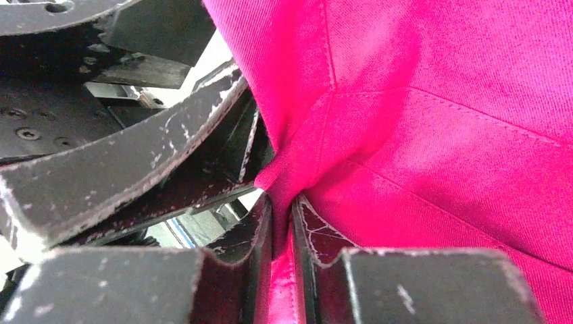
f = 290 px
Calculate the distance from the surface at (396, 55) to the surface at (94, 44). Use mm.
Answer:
121
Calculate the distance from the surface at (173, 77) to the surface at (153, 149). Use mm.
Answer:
86
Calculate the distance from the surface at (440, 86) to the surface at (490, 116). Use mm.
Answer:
22
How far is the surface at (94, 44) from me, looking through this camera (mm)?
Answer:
112
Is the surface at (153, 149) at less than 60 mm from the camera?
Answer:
No.
